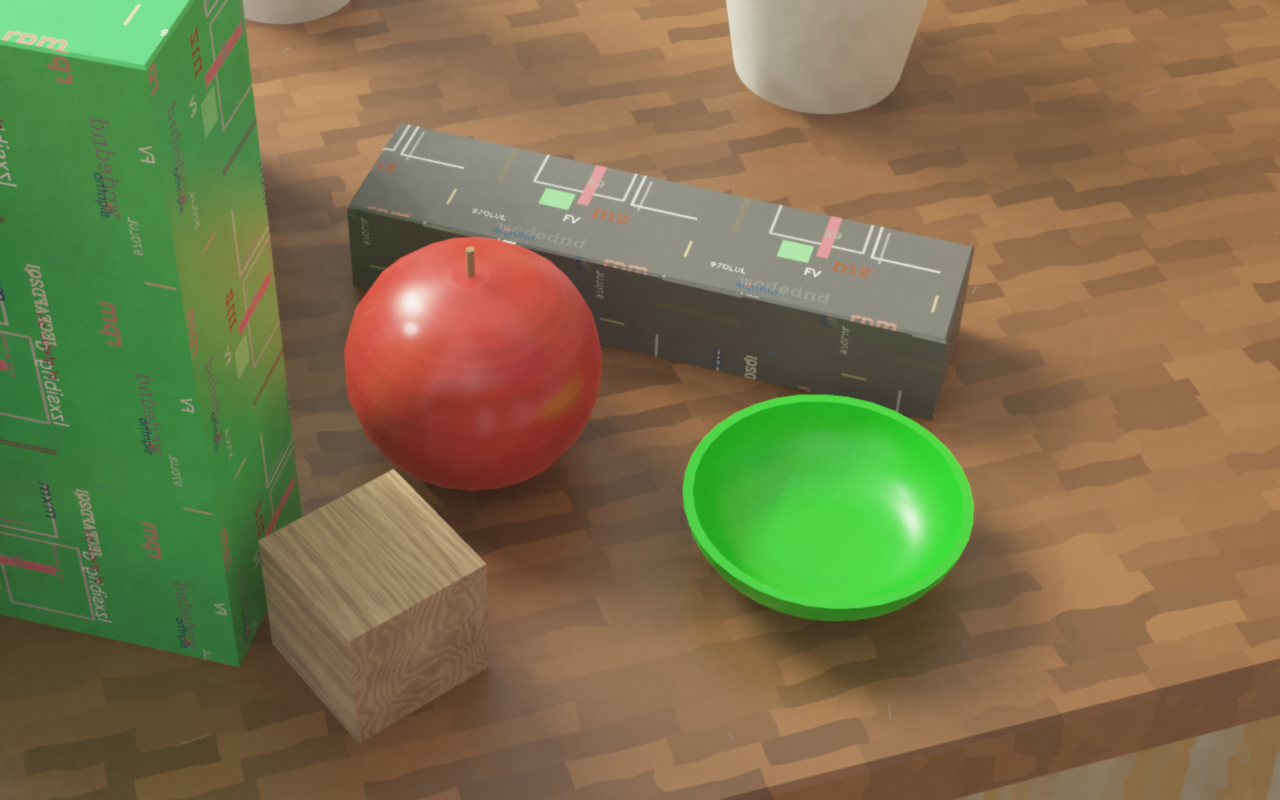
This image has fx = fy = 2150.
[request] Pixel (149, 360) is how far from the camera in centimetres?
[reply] 55.0cm
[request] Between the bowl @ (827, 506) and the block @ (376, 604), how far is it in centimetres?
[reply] 16.1cm
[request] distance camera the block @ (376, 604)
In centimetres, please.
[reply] 59.4cm
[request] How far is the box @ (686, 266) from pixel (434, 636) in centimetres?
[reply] 16.8cm
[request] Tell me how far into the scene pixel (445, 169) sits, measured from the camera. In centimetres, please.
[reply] 74.5cm
